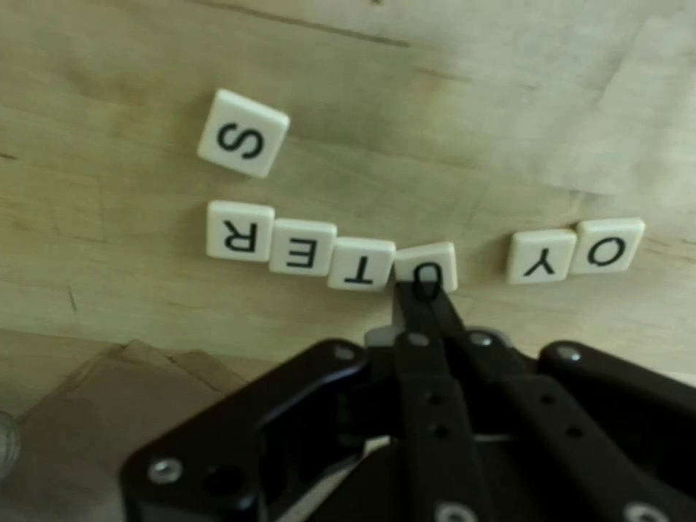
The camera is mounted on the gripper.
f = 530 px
Operator: Estimate depth: the spot at <676, 396>. Give it in cm.
Robot: 10.8
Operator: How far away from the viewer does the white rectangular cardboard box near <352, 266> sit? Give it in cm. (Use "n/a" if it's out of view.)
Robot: n/a
Operator: Compare the spot at <431, 56> with the spot at <71, 277>: which one is closer to the camera?
Robot: spot at <431, 56>
